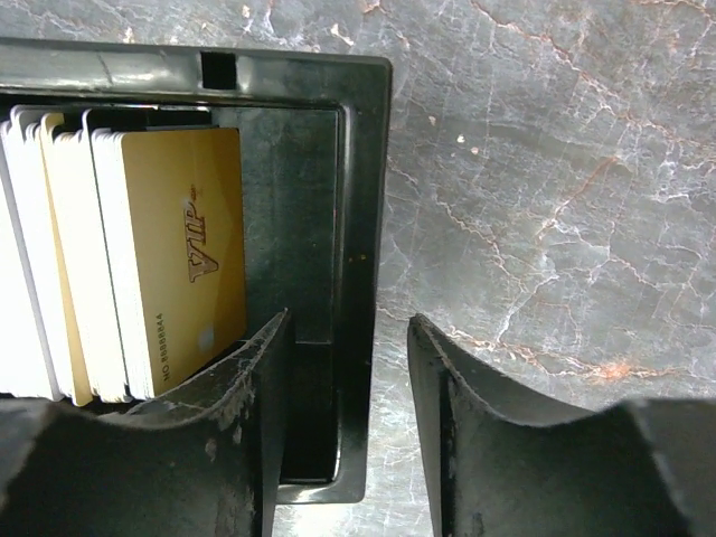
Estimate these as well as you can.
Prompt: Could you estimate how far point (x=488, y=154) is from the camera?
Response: 17.2 centimetres.

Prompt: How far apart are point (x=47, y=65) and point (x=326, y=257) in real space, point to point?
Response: 11.4 centimetres.

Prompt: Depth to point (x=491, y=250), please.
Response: 18.6 centimetres.

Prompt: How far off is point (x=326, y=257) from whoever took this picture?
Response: 18.4 centimetres.

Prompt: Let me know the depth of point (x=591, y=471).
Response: 4.3 centimetres.

